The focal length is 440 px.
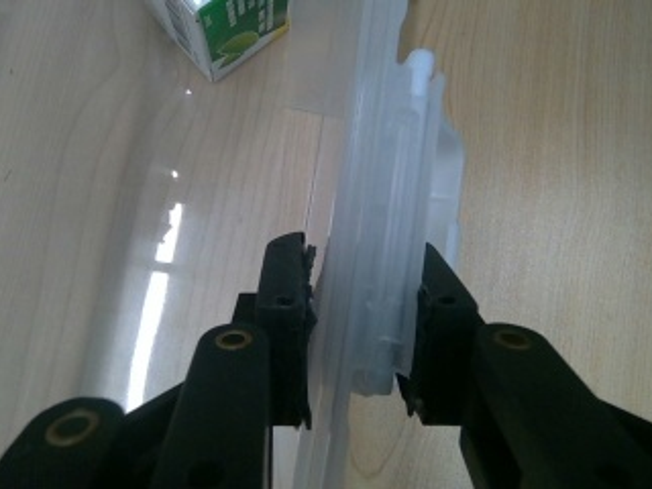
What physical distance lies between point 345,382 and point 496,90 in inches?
6.47

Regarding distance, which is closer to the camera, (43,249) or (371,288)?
(371,288)

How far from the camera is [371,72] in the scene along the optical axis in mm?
81

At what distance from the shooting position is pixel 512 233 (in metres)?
0.189

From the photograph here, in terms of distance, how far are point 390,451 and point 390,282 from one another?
0.118m

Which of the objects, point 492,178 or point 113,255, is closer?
point 113,255

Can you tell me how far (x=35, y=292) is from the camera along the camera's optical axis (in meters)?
0.160

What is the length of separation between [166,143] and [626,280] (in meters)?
0.199

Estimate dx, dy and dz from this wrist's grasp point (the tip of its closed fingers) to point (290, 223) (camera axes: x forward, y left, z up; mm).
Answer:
(63, 17, 16)

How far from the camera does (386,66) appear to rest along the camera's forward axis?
0.268ft

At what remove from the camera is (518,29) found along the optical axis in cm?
20.2

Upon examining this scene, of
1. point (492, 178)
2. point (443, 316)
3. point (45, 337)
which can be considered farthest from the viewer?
point (492, 178)

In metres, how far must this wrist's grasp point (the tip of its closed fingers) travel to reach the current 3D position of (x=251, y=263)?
0.067

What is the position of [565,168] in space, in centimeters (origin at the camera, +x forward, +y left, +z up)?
(19.6, -10.3, 3.3)

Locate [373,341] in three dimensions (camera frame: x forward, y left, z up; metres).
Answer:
(0.079, -0.008, -0.017)

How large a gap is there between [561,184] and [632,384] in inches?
3.42

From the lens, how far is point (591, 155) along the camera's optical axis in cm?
19.8

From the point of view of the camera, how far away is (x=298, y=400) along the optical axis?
0.255ft

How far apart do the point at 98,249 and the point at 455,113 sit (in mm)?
156

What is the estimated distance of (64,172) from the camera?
0.166 meters

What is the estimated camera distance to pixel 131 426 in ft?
0.194

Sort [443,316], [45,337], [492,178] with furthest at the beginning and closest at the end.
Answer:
1. [492,178]
2. [45,337]
3. [443,316]

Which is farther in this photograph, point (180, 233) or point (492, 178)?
point (492, 178)

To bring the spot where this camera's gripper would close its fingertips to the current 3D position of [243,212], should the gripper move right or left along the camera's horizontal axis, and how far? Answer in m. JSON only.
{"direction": "left", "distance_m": 0.036}

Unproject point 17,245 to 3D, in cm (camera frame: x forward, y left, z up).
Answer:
(16.1, 11.8, 0.0)

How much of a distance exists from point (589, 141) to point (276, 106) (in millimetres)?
137

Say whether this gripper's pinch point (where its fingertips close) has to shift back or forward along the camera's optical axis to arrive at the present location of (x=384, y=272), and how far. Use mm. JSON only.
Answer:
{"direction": "back", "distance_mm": 34}
